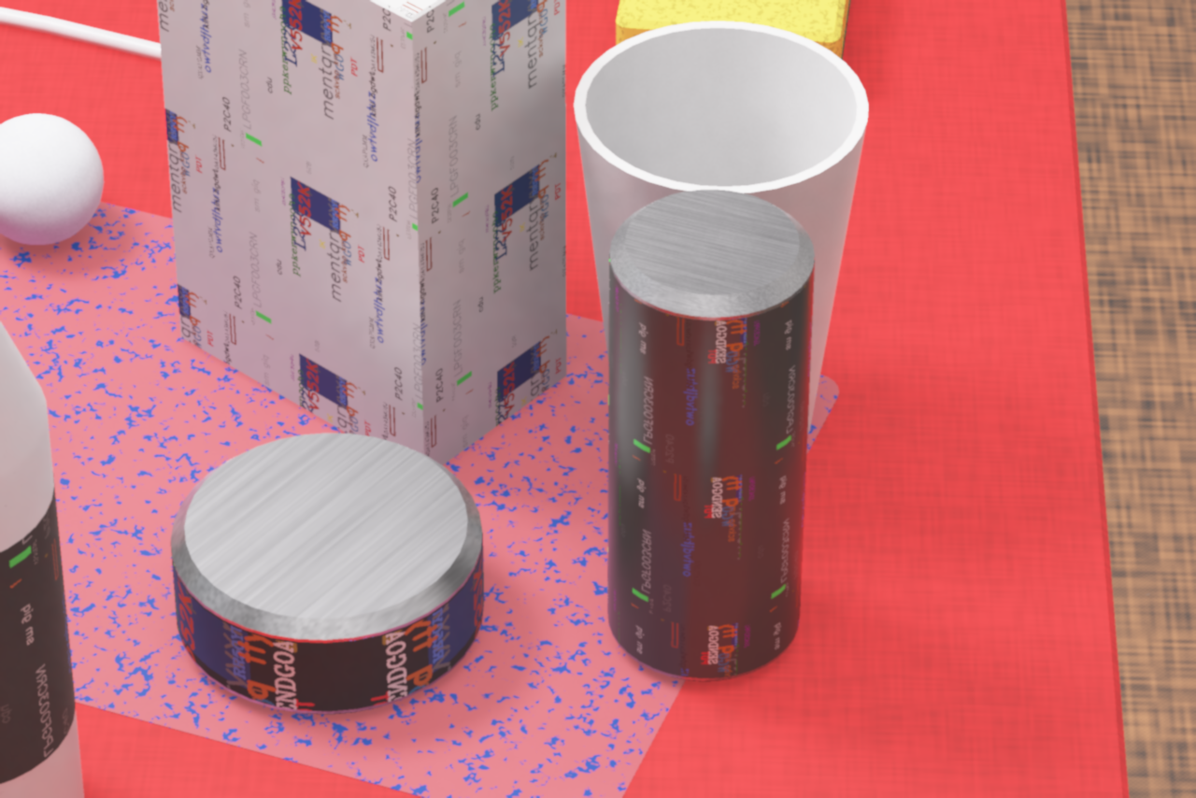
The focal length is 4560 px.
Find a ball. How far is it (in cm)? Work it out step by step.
Location: (47, 179)
Edges: (51, 116), (51, 243)
Span in pixels = 243 − 116 = 127 px
True span ≈ 3.8 cm
Depth = focal length × true span ÷ span in pixels = 4560 × 3.8 ÷ 127 = 136.4 cm
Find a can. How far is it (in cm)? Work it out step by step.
Location: (707, 433)
Edges: (608, 434), (806, 436)
Span in pixels = √((806 − 608)² + (436 − 434)²) = 198 px
True span ≈ 5.2 cm
Depth = focal length × true span ÷ span in pixels = 4560 × 5.2 ÷ 198 = 119.8 cm
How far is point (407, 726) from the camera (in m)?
1.23
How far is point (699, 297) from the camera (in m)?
1.16
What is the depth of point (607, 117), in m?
1.28
